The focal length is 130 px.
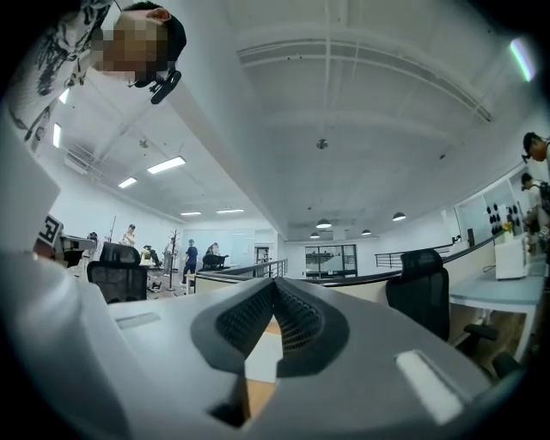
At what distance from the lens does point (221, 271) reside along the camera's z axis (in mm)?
1191

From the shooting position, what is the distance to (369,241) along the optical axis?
6406 millimetres

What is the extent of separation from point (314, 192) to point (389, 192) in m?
3.132

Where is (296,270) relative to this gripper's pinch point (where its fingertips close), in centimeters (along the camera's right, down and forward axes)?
(119.5, 300.9, 664.8)

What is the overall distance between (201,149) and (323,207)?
4.979 meters

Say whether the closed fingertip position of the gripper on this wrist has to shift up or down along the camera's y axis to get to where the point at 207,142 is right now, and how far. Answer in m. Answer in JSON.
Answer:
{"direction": "up", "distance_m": 0.735}

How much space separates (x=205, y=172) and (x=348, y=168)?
4.269 m

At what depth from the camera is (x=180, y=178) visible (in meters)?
3.917

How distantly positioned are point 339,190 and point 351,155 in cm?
162.4

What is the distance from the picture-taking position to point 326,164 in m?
3.234

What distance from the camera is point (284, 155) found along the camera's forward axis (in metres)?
3.038

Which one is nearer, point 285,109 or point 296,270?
point 285,109

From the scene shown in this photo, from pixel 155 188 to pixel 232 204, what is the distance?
3.472m

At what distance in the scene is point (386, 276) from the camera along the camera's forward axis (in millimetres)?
676

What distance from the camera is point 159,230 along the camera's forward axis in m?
4.671

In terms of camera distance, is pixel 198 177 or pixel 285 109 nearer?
pixel 285 109

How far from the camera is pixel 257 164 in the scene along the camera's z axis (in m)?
2.070

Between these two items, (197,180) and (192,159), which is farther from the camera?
(197,180)

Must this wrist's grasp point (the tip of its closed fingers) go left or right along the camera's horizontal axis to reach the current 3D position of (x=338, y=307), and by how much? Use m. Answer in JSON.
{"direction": "right", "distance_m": 0.042}

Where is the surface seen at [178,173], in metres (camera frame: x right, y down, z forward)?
(-3.235, -1.381, 3.652)

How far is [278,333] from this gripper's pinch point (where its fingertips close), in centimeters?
74.0

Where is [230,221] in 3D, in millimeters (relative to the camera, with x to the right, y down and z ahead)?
(-2077, 317, 5883)

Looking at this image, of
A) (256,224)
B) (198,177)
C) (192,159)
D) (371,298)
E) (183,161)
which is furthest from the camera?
(256,224)

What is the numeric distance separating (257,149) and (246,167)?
60.9cm

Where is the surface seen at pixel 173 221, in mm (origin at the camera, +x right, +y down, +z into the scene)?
(-5013, 335, 5435)

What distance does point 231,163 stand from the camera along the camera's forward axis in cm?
138.1

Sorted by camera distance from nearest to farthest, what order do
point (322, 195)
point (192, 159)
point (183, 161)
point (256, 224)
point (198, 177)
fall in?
point (183, 161), point (192, 159), point (198, 177), point (322, 195), point (256, 224)
